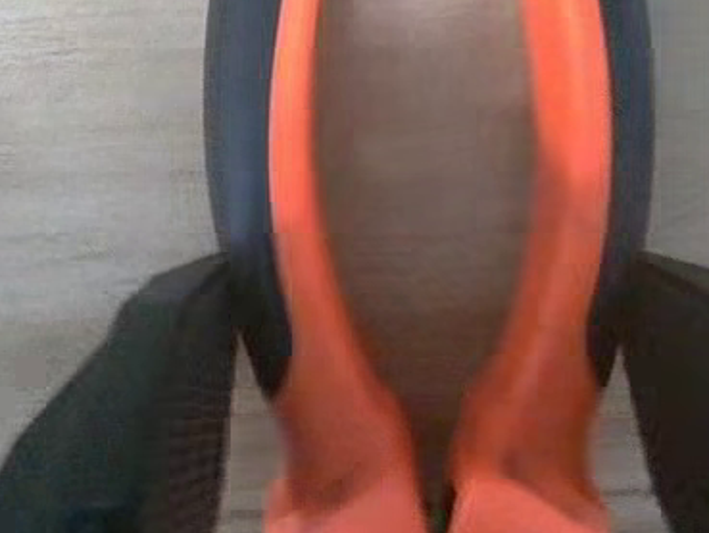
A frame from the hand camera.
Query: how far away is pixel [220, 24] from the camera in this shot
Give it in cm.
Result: Approximately 8.9 cm
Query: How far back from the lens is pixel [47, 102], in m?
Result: Approximately 0.106 m
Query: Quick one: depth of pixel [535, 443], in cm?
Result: Approximately 8.9 cm
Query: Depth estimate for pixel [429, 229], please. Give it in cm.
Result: Approximately 10.4 cm
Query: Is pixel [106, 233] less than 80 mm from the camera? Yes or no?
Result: No
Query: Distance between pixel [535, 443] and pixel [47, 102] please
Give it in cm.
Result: Approximately 8.0 cm
